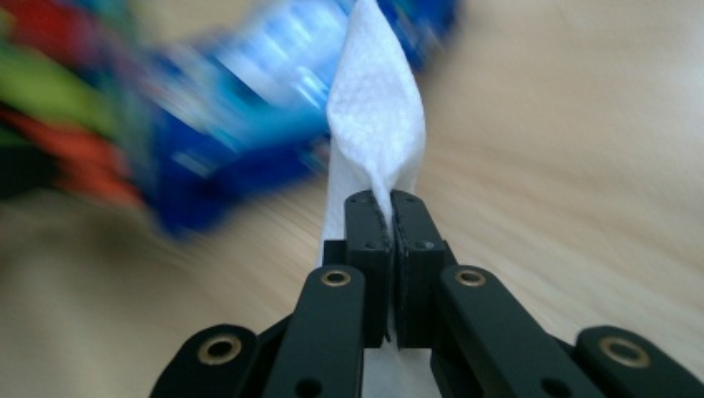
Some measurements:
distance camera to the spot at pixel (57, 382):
150 mm
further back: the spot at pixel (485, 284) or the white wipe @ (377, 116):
the white wipe @ (377, 116)
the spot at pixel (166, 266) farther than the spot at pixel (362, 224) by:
82 mm
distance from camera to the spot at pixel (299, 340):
53 mm
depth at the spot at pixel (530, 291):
120 mm
